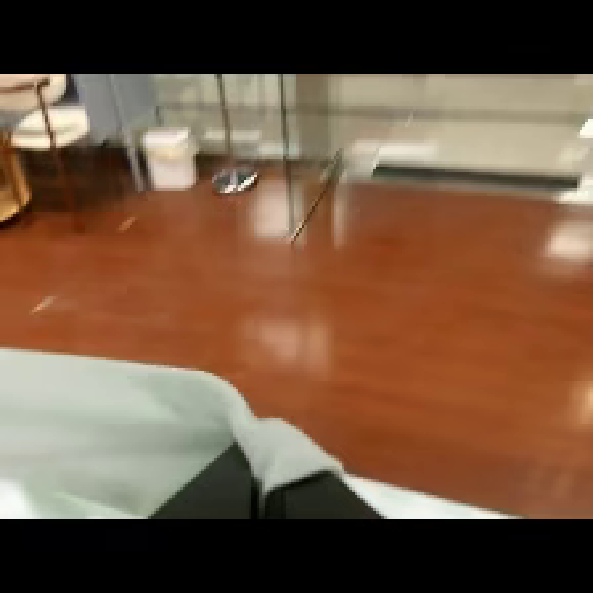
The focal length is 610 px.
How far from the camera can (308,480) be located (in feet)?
0.494

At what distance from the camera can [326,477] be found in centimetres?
15.4

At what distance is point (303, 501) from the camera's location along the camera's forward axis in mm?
139

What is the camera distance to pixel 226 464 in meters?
0.162

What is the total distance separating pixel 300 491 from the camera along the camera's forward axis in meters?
0.145

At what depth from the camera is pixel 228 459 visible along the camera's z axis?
166 mm

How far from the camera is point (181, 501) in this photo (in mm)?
138
